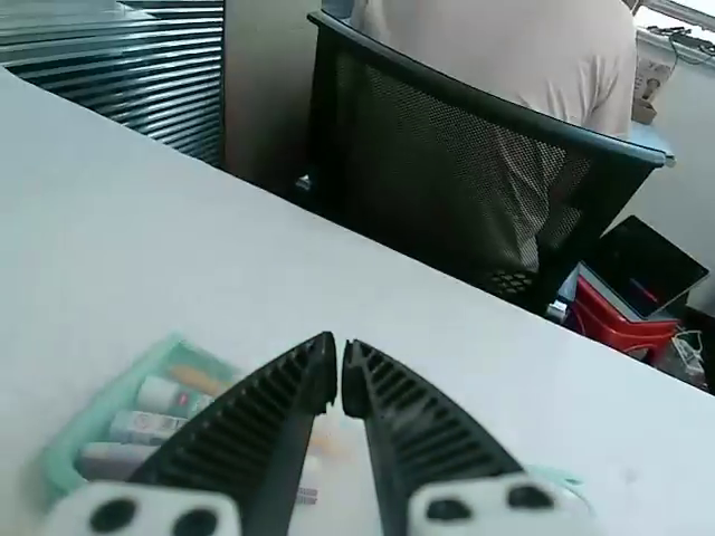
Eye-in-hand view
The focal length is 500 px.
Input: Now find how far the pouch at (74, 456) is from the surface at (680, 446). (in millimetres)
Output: Approx. 503mm
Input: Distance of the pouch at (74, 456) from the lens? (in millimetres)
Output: Approx. 298mm
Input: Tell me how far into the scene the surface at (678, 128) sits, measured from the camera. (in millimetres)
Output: Approx. 1769mm
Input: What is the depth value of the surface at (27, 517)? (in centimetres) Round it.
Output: Approx. 27cm
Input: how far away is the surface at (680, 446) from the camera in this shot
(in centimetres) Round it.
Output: Approx. 47cm
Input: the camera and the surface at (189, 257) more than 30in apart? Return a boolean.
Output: False
